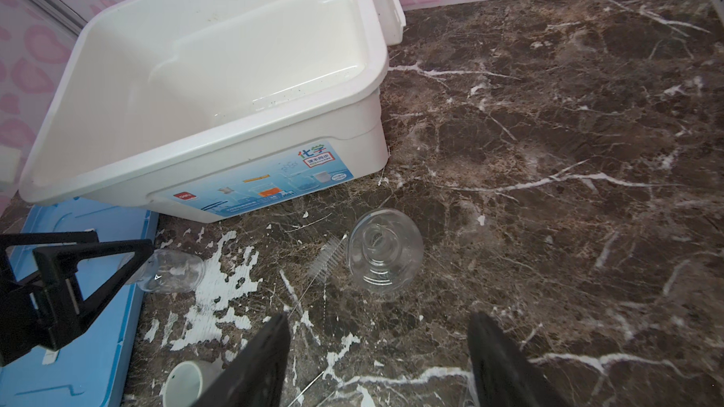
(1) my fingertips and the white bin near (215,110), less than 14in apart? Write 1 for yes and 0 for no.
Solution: 0
